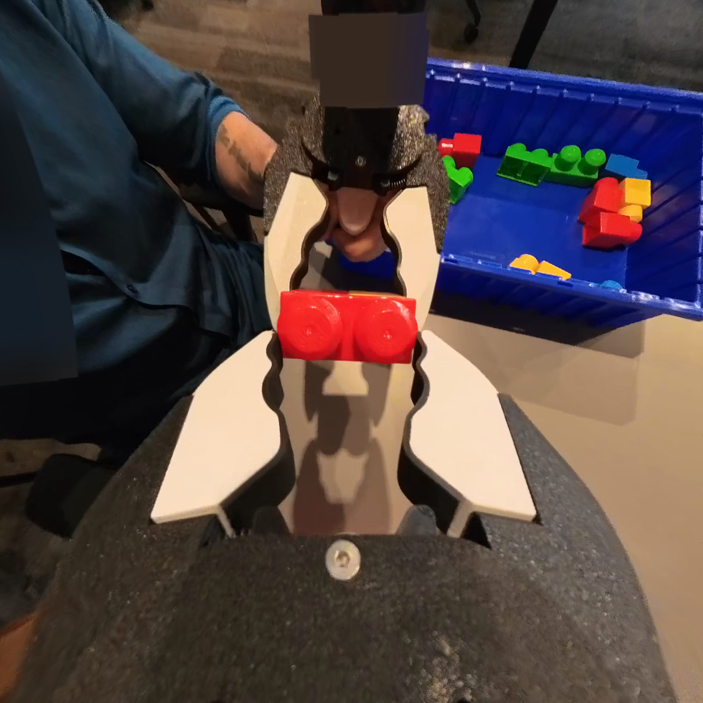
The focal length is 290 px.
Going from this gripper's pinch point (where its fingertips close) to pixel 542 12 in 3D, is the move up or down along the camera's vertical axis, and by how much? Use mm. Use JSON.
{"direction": "up", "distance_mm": 1309}

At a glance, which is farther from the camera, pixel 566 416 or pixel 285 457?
pixel 566 416

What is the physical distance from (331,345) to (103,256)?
1.142 feet

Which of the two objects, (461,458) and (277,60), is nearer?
(461,458)

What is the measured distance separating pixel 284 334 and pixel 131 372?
1.124 ft

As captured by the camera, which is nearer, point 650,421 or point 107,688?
point 107,688

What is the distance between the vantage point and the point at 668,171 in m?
0.376

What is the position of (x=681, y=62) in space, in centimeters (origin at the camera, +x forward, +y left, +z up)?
(141.5, -158.5, 138.9)

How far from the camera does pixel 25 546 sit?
3.766 ft

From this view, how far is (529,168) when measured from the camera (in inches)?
16.68

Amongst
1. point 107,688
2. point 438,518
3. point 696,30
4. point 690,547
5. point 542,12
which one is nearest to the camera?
point 107,688

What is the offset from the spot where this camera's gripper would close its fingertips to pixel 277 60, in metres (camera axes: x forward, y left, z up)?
(1.429, 0.394, 1.542)

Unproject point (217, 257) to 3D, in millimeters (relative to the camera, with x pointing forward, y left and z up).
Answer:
(505, 230, 161)

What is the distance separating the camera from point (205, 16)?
5.469ft

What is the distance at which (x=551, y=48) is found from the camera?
147.5cm

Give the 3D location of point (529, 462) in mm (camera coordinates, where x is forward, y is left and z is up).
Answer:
(70, -43, -26)

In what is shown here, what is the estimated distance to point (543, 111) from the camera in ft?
1.271

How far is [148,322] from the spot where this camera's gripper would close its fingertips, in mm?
325

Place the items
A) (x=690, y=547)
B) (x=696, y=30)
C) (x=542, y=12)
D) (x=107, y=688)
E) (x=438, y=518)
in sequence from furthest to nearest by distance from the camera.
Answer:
1. (x=696, y=30)
2. (x=542, y=12)
3. (x=690, y=547)
4. (x=438, y=518)
5. (x=107, y=688)

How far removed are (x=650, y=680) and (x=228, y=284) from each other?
21.44 inches

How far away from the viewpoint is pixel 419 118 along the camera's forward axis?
17.2cm

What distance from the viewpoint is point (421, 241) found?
0.172m

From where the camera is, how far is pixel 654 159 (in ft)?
1.312

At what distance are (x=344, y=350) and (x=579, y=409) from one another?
1.270 feet

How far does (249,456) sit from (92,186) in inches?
15.16

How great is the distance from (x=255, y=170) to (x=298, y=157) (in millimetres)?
258

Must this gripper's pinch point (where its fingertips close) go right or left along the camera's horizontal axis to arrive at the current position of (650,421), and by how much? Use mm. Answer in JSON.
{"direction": "right", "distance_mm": 374}
